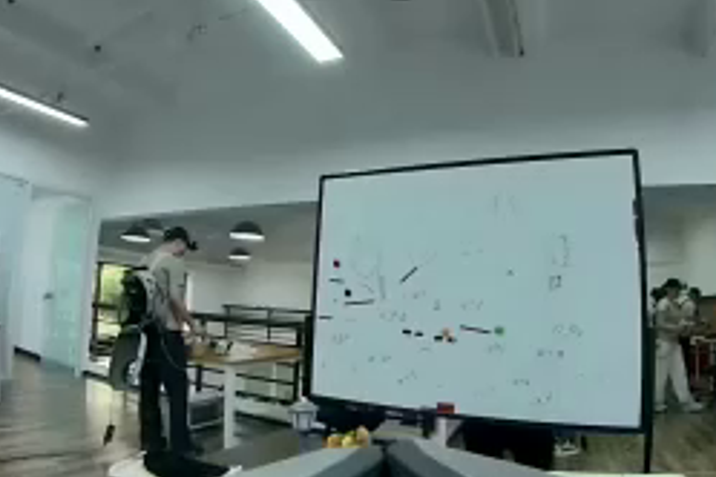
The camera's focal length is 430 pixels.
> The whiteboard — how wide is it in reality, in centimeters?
117.4
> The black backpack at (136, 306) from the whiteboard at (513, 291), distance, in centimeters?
239.7
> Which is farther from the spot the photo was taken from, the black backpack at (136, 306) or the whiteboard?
black backpack
